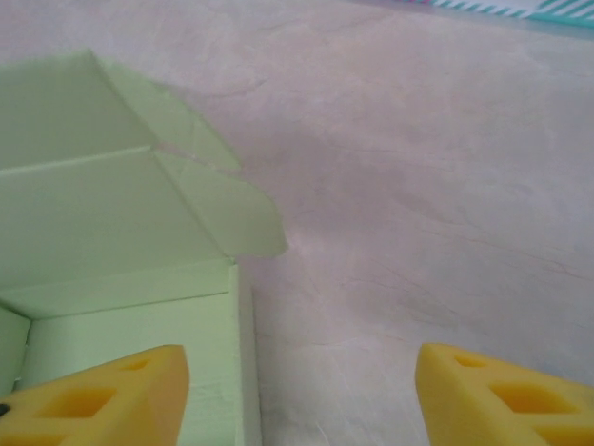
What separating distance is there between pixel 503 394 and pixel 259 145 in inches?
9.84

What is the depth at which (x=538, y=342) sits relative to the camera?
19.9 centimetres

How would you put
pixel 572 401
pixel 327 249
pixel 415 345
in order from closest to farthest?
pixel 572 401, pixel 415 345, pixel 327 249

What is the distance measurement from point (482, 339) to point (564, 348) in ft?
0.134

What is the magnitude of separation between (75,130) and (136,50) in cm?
30.6

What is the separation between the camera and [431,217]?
9.52 inches

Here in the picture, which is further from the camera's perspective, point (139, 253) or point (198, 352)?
point (198, 352)

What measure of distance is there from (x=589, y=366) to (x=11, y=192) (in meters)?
0.277

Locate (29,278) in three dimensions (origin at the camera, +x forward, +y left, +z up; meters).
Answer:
(0.201, 0.146, -0.030)

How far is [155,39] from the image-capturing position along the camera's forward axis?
37.6 cm

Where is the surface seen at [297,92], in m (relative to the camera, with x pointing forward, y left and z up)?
(0.310, 0.000, 0.108)

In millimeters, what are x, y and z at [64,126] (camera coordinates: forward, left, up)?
(115, 73, 30)

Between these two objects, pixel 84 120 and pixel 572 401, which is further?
pixel 84 120

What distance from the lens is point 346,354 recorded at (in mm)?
213

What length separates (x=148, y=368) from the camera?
7.8 cm

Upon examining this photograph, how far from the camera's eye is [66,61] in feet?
0.318

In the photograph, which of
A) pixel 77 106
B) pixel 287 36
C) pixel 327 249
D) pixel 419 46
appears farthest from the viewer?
pixel 287 36

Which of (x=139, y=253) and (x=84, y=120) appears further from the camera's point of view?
(x=139, y=253)

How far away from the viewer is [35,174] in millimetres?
134

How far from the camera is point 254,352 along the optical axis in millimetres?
216

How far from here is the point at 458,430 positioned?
2.81 inches

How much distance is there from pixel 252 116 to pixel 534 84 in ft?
0.706

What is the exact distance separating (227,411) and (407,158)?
0.199 m
